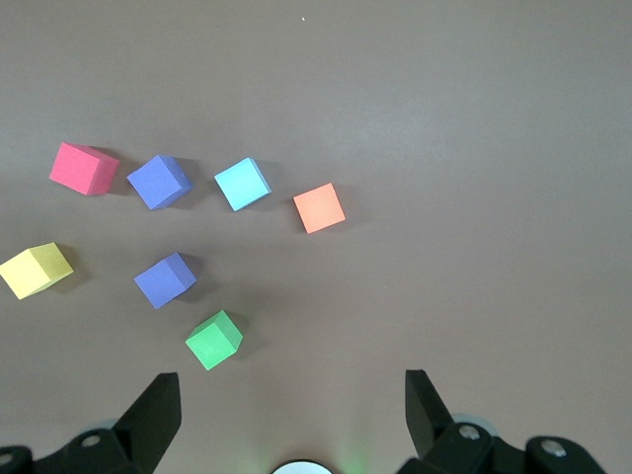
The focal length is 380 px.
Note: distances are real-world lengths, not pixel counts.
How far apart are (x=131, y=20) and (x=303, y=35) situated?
0.887ft

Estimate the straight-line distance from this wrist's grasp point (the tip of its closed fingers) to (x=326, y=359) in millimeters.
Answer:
541

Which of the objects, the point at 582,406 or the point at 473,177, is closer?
the point at 473,177

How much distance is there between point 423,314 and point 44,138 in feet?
2.297

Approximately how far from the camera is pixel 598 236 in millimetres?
647

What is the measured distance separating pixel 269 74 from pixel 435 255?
1.329 feet

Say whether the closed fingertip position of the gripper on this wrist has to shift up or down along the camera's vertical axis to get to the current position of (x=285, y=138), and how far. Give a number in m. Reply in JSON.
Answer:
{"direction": "up", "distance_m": 0.222}

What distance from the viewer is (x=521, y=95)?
2.005ft

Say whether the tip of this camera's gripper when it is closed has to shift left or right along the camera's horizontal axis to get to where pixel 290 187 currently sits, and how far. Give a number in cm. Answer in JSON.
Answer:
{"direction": "left", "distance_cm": 3.4}

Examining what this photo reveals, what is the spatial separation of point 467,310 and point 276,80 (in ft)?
1.654

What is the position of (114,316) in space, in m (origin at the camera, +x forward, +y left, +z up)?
(0.668, 0.359, -0.137)

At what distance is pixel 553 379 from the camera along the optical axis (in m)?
0.688

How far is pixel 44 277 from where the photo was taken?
595mm

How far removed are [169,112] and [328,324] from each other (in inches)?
17.45

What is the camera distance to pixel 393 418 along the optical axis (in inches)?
27.54

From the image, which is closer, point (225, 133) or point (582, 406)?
point (225, 133)

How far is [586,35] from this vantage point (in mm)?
597

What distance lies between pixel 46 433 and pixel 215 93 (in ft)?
2.262

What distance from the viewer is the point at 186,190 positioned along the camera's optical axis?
24.09 inches

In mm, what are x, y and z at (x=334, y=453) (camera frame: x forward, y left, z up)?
(710, -30, -403)

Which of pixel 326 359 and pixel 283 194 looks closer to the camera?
pixel 283 194

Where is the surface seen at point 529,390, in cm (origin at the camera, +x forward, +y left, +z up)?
(69.1, -38.7, -27.8)

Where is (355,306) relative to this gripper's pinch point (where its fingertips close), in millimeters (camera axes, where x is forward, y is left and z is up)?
(502, -77, -59)

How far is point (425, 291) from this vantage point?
2.172 feet

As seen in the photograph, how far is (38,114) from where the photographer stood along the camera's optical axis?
2.018 ft
